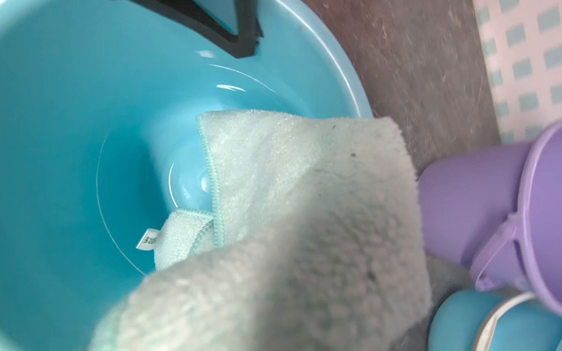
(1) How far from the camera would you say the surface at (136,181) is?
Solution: 26.9 centimetres
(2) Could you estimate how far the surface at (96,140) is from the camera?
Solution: 23.0 centimetres
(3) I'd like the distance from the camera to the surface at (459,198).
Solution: 34.4 centimetres
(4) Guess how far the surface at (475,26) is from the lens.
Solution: 50.9 centimetres
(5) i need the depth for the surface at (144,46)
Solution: 19.7 centimetres
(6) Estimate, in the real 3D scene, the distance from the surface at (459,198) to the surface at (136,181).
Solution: 38.5 centimetres
